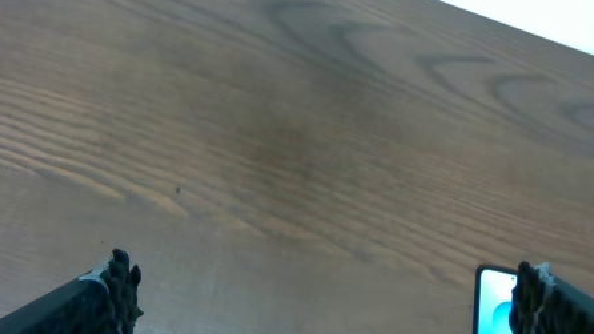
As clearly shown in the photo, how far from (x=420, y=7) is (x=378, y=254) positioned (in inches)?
12.59

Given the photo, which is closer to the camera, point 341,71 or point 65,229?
point 65,229

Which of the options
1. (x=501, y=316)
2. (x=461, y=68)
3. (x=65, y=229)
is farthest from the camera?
(x=461, y=68)

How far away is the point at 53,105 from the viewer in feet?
1.39

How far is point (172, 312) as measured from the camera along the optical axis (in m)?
0.39

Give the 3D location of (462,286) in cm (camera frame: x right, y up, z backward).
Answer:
(16.8, -12.1, -43.4)

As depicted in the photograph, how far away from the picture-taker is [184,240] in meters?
0.41

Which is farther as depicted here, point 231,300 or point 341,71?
point 341,71

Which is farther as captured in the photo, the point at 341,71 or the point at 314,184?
the point at 341,71

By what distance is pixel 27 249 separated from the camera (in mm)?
385

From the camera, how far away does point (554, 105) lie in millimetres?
522

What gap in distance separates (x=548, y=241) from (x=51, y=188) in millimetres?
505

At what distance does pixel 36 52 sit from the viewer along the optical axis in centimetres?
43.8

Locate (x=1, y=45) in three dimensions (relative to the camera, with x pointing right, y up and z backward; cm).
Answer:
(-28.7, 11.9, -43.4)

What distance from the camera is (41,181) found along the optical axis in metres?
0.40

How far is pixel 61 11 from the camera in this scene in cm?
45.6

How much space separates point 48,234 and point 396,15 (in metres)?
0.44

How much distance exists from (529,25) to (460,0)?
0.10m

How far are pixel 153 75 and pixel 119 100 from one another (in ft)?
0.14

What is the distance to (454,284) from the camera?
0.43m

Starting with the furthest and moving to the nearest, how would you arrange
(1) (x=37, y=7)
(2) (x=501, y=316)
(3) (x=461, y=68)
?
(3) (x=461, y=68)
(1) (x=37, y=7)
(2) (x=501, y=316)

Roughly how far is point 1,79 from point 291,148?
283mm

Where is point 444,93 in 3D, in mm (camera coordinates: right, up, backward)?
(176, 87, -500)
